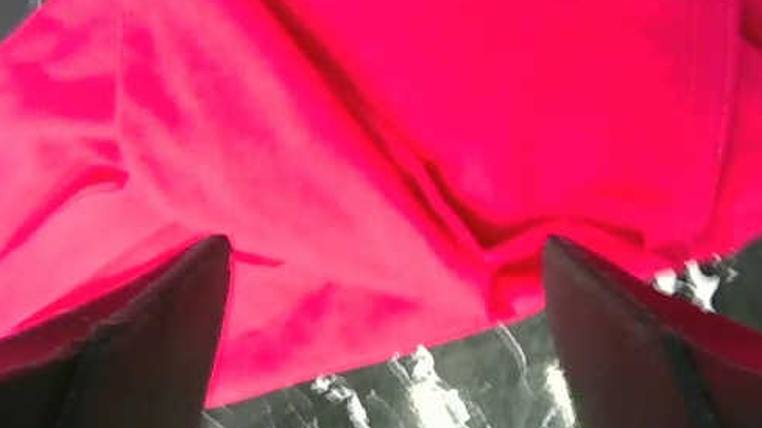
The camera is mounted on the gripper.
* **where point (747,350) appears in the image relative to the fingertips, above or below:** below
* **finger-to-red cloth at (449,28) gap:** 7.6 centimeters
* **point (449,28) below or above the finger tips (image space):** above
